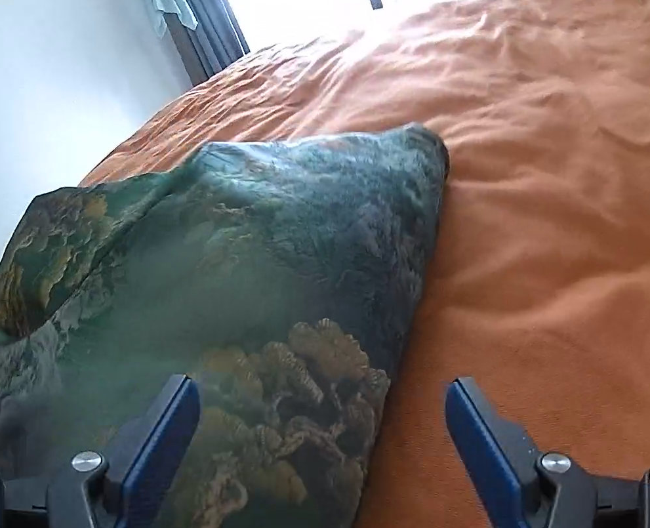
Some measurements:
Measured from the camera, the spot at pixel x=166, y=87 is 212.7 cm away.
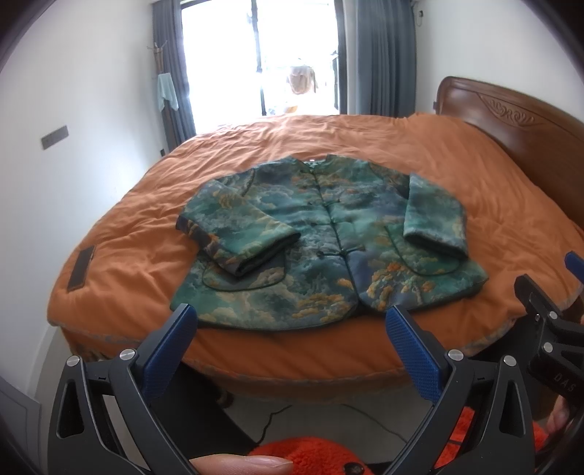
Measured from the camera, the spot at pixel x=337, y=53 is 203.8 cm away.
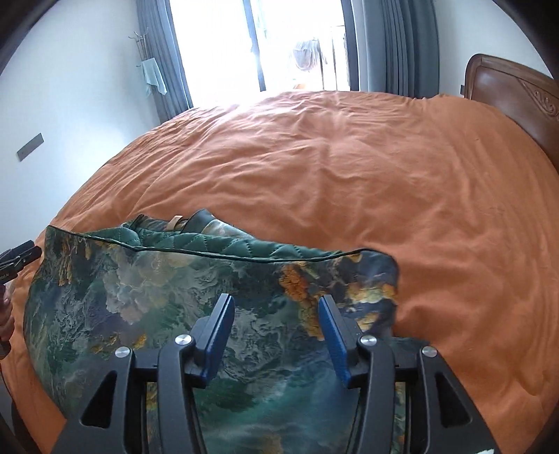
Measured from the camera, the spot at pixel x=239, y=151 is 46.0 cm away.
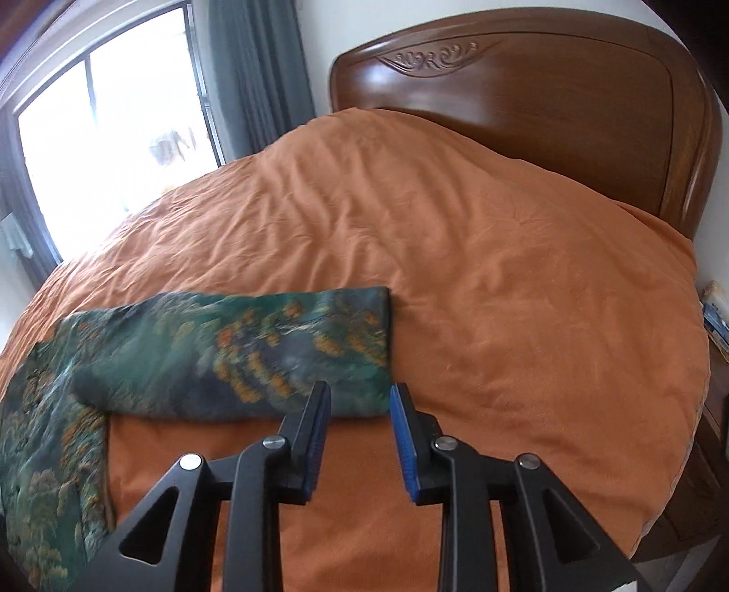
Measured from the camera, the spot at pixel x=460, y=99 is 64.9 cm away.
